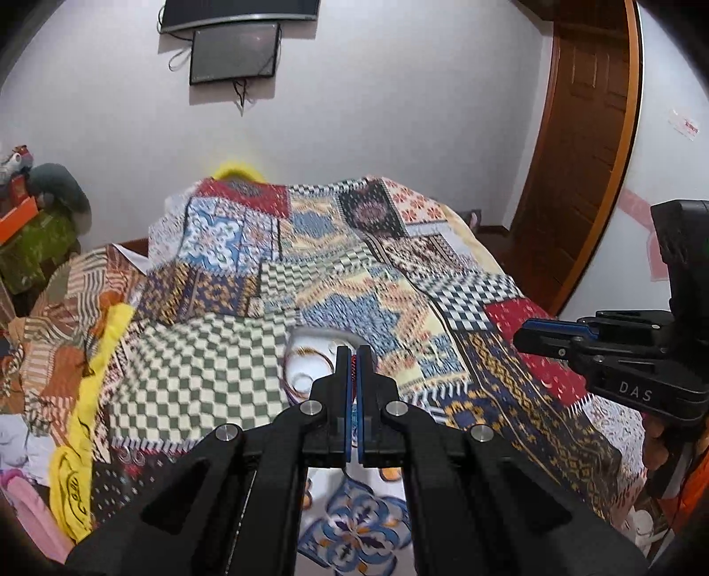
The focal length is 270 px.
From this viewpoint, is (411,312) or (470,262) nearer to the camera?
(411,312)

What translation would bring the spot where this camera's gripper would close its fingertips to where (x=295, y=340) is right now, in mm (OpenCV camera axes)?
(-65, 26, 158)

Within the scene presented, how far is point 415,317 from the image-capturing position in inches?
12.86

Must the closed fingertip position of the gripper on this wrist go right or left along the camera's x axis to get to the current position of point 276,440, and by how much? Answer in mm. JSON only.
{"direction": "left", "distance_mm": 21}

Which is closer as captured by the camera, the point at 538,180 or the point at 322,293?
the point at 322,293

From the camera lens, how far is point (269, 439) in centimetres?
6.3

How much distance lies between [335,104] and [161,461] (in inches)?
57.02

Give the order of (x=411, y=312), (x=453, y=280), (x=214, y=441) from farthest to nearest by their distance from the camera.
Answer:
(x=453, y=280) > (x=411, y=312) > (x=214, y=441)

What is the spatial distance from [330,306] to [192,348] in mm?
188

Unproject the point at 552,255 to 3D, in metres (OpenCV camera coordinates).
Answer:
(1.426, -0.214, 1.589)

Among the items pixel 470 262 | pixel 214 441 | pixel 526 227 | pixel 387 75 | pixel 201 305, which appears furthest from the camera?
pixel 526 227

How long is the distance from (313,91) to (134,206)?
110.0cm

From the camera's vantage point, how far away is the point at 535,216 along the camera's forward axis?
1.711m

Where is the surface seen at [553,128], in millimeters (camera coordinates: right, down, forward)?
(1456, -1151, 1348)

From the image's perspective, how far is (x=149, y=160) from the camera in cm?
94.9

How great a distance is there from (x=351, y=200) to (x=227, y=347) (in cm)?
57.1

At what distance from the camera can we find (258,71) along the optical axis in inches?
33.87

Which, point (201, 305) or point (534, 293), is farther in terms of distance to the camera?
point (534, 293)

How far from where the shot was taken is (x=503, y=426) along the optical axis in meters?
0.203

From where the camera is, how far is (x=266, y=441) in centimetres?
6.6

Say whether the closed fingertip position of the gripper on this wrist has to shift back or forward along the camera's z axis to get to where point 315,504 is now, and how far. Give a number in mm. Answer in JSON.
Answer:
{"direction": "forward", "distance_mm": 42}

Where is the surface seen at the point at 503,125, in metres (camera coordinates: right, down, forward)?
(1.053, -1.135, 1.479)

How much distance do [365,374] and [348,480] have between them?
161 mm

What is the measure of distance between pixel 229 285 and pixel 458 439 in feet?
1.438

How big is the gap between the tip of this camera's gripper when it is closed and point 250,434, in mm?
70

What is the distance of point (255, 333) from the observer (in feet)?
1.050

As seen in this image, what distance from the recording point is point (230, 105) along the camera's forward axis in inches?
38.10
